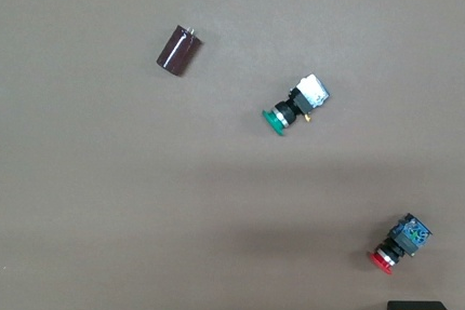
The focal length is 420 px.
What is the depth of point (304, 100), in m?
0.49
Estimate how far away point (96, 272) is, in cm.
56.6
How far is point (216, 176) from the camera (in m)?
0.54
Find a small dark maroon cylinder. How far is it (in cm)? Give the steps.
Pixel: (178, 52)
Endpoints: (167, 69), (192, 30)
Size in pixels = √((192 − 167)² + (69 − 30)²) = 46 px
Actual size ≈ 5.3 cm
Distance from the camera = focal length × actual size / size in pixels = 420 × 5.3 / 46 = 48.4 cm
